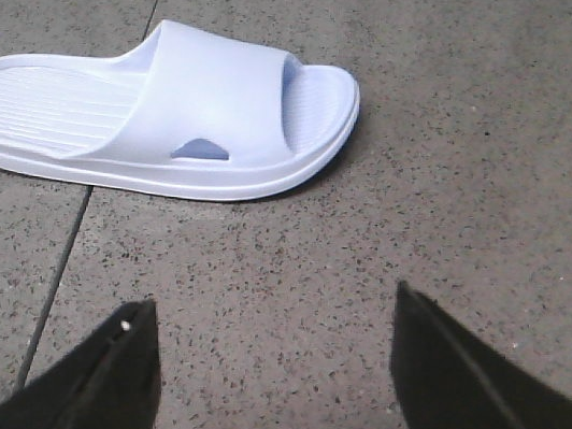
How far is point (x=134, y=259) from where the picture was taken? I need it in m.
0.272m.

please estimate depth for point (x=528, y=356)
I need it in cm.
25.0cm.

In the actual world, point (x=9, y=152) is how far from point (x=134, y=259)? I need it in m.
0.098m.

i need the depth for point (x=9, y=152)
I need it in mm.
290mm.

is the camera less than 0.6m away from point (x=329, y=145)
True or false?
True.

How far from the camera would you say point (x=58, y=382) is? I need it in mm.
81mm.

